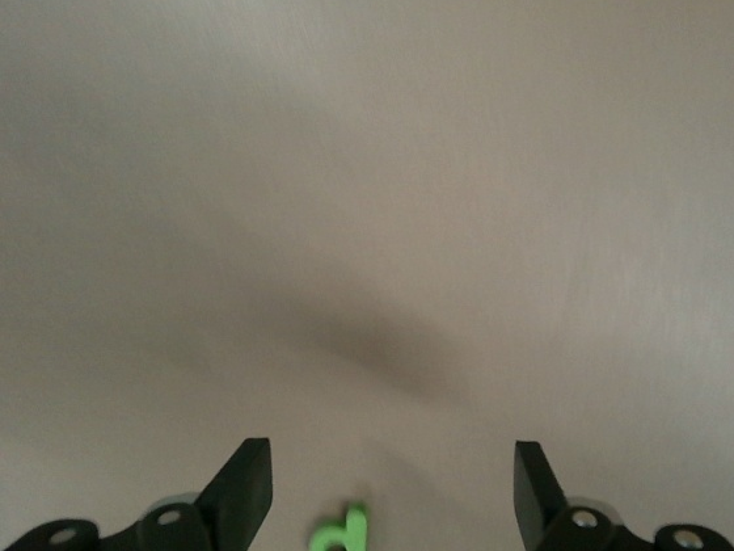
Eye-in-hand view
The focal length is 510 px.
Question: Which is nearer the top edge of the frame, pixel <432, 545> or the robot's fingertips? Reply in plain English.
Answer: The robot's fingertips are closer to the top edge than pixel <432, 545>.

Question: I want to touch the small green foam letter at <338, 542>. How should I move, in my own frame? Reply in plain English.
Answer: The gripper-frame move from the fingertips to the small green foam letter at <338, 542> is 2.7 cm left, 5.4 cm down and 5.0 cm forward.

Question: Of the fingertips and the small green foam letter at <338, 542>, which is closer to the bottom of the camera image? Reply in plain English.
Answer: The small green foam letter at <338, 542> is nearer the bottom of the camera image than the fingertips.

